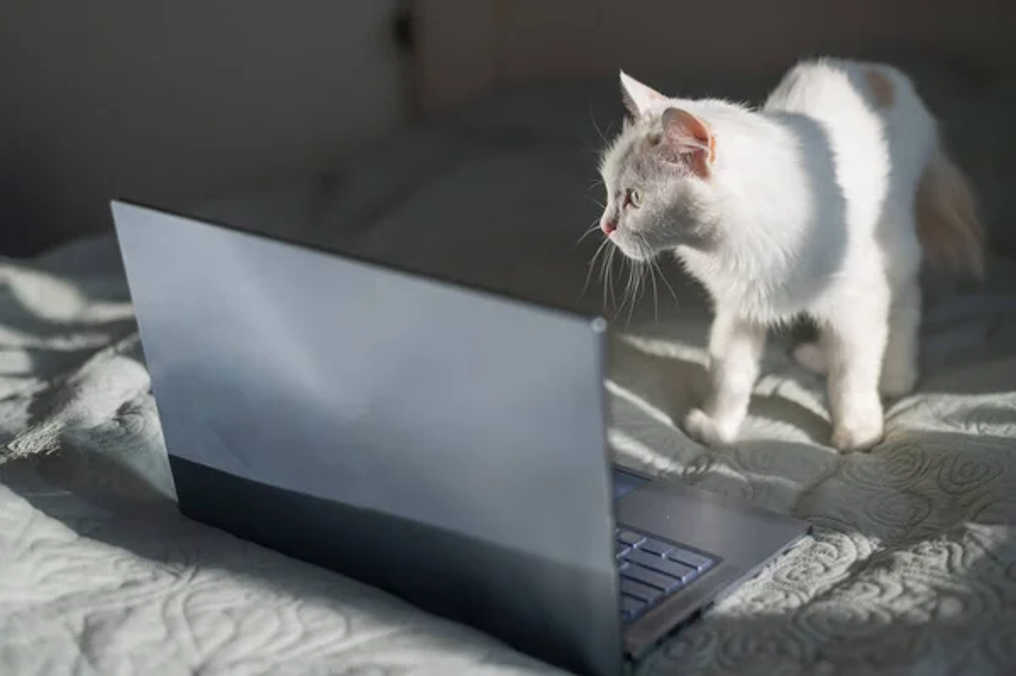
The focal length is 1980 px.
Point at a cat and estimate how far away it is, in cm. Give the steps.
Position in the image: (796, 227)
Opposite edges: (627, 75), (918, 373)
Size in pixels = sqrt((918 - 627)^2 + (373 - 75)^2) = 417 px
Physical size: about 29.0 cm
Depth = focal length * physical size / size in pixels = 1980 * 29.0 / 417 = 137.7 cm
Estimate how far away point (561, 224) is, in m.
1.758
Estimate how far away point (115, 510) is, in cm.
127.9
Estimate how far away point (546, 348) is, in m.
1.020
